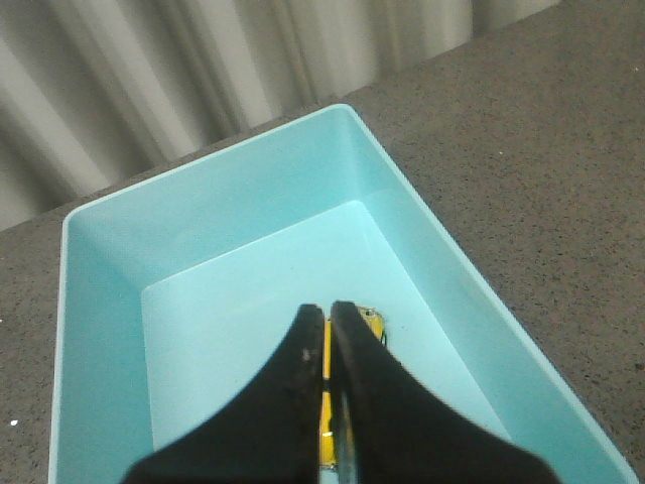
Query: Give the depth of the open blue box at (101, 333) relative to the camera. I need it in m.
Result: Its depth is about 0.337 meters.
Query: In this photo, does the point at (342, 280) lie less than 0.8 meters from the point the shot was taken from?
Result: yes
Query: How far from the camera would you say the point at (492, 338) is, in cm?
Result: Roughly 26.2 centimeters.
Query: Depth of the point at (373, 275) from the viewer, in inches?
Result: It's roughly 15.4 inches from the lens.
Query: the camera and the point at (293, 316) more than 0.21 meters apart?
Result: yes
